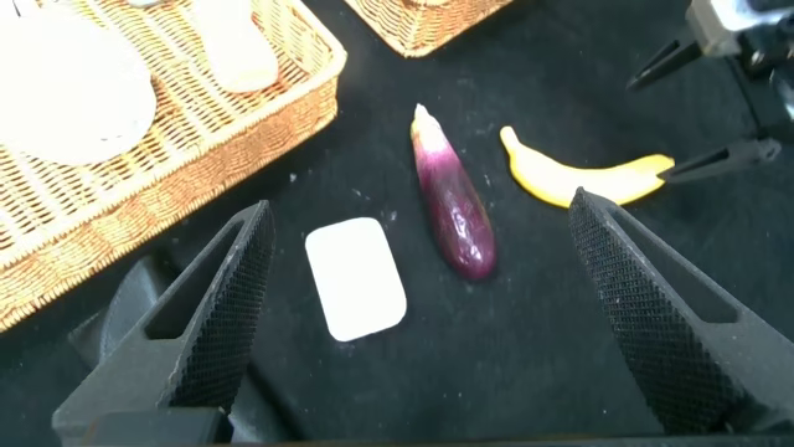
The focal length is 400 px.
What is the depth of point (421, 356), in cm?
30.1
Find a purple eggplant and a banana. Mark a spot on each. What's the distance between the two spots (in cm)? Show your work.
Purple eggplant: at (455, 210), depth ~ 31.7 cm
Banana: at (624, 181), depth ~ 37.4 cm
Gap across the image ~ 17.1 cm
Depth gap = 37.4 - 31.7 = 5.7 cm
Straight-line distance = sqrt(gap across the image**2 + depth gap**2) = sqrt(17.1**2 + 5.7**2) = 18.0 cm
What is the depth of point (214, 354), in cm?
8.3
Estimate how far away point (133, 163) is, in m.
0.310
